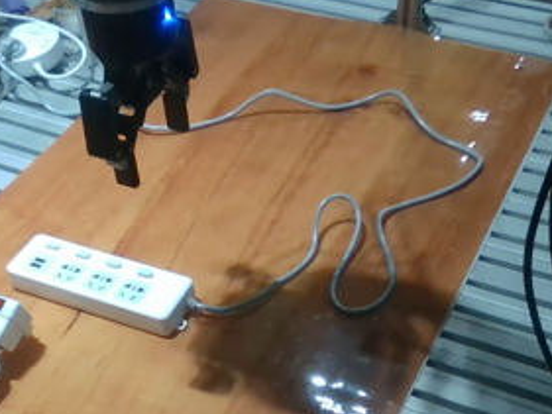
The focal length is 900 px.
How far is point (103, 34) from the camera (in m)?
0.71
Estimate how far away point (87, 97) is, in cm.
72.8
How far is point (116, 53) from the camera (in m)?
0.72
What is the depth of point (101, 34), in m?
0.71
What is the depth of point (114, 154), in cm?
75.4
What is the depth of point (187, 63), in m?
0.82
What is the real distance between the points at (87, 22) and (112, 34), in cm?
2.6
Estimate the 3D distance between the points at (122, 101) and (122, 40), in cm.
6.3
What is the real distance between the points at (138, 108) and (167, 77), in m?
0.04
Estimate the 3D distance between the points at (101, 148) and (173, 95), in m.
0.11
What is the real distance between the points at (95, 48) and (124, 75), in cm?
3.1
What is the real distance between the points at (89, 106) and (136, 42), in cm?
6.4
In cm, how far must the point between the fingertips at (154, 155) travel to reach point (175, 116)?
4.6
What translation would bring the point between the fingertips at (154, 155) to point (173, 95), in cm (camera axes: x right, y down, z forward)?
1.9, -5.6, -0.4
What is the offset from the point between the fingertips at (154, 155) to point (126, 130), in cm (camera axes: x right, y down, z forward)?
-1.4, -0.7, -7.3
